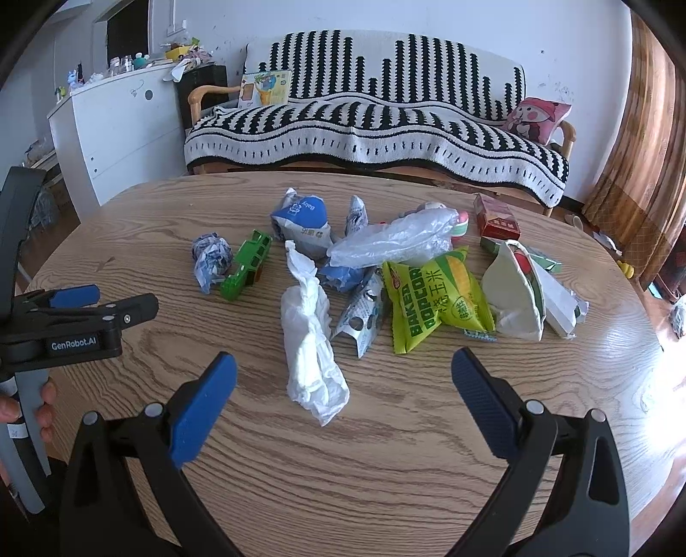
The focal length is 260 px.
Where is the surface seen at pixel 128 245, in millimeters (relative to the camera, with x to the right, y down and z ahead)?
(-331, -55, 298)

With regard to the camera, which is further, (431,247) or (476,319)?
(431,247)

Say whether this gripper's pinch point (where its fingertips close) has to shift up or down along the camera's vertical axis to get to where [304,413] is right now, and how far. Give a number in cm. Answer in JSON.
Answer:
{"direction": "down", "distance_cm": 5.5}

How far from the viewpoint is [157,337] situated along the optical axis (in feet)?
0.65

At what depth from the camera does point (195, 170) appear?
954 millimetres

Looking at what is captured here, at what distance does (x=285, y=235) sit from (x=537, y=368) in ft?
0.93

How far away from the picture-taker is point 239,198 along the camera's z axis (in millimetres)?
377

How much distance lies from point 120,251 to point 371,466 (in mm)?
422

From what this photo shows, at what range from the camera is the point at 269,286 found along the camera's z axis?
9.79 inches

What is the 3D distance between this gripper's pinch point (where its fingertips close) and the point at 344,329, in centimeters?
6.1

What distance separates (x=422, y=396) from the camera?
17.5 centimetres

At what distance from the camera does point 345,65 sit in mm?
1016

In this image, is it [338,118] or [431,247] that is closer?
[431,247]

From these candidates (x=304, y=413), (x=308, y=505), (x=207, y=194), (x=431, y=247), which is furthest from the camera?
(x=207, y=194)

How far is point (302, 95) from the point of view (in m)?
1.11

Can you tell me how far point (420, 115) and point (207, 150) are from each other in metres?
0.85

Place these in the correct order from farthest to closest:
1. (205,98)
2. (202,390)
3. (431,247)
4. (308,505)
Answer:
(205,98)
(431,247)
(308,505)
(202,390)

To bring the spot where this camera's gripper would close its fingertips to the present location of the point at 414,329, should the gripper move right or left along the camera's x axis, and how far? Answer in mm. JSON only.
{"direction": "right", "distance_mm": 50}

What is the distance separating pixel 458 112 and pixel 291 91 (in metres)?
0.88

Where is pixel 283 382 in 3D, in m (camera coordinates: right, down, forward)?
(-0.046, 0.075, 0.182)

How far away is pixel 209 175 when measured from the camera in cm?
45.3

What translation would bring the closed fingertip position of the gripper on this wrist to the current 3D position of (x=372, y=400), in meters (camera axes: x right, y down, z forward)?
(0.019, 0.048, 0.045)

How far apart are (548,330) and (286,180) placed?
0.44 metres

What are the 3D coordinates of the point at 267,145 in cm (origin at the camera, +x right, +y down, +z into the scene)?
(-28.8, -50.6, 85.3)

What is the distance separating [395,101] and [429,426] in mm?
1370

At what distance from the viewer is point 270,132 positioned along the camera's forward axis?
2.701 ft

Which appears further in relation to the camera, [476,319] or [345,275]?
[345,275]
